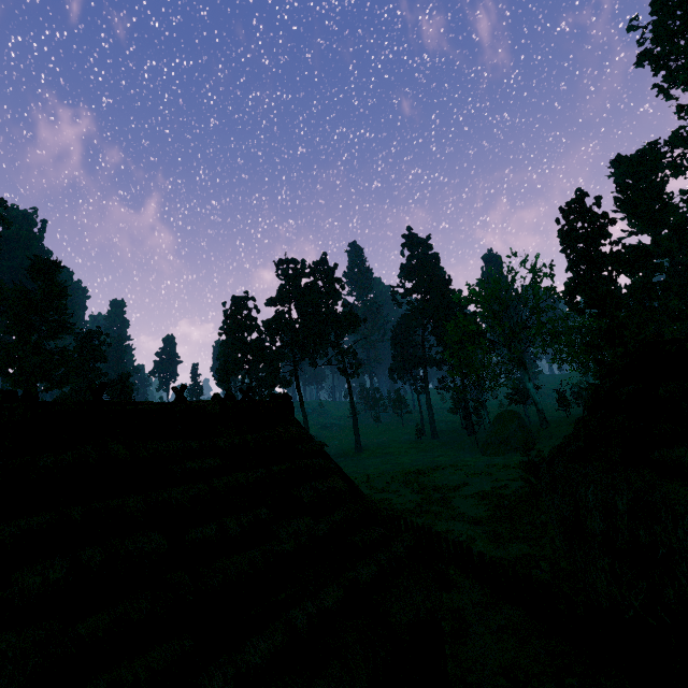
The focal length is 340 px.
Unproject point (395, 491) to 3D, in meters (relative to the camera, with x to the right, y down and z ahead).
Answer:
(4.27, 12.35, 28.75)

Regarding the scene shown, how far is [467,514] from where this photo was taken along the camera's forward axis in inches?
758

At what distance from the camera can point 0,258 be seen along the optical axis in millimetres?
79375

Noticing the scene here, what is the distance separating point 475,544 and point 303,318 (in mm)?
49725

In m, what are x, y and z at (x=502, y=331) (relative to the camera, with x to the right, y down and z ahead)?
(20.74, -1.62, 45.00)

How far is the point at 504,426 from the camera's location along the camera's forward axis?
42656 millimetres

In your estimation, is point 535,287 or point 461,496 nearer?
point 461,496

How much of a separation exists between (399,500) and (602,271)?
104 ft

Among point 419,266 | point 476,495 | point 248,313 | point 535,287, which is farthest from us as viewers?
point 419,266

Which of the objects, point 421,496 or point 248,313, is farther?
point 248,313

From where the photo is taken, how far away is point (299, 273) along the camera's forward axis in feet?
200

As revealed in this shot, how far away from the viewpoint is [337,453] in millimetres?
61812

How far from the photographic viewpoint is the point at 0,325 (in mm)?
71938

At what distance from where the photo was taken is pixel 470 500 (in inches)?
891

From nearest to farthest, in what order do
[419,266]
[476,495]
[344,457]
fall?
[476,495] → [344,457] → [419,266]

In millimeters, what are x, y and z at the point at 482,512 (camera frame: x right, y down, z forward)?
(7818, 9521, 19469)

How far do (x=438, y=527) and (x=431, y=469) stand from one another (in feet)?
62.2

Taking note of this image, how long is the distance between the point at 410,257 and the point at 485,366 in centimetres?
2890

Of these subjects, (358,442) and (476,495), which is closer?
(476,495)

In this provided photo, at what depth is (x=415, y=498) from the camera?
2562cm

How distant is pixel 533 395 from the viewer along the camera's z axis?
4403 centimetres

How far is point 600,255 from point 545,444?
20.8 metres

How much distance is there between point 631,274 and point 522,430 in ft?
65.8
